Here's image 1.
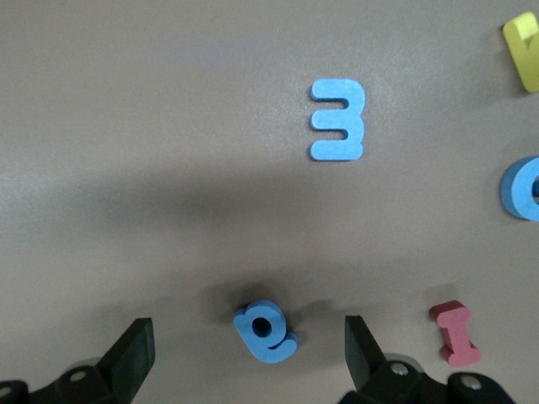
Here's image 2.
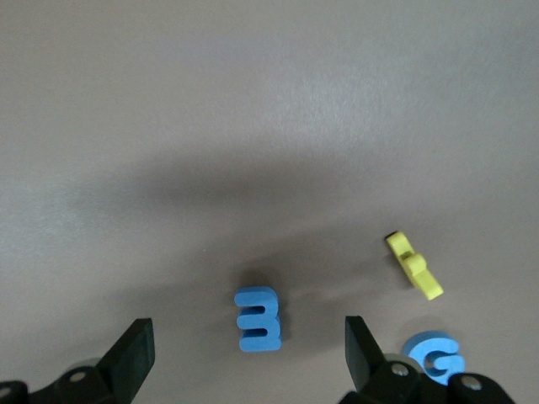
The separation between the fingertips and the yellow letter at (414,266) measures 0.088 m.
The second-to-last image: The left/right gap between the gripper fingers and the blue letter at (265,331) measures 0.008 m right.
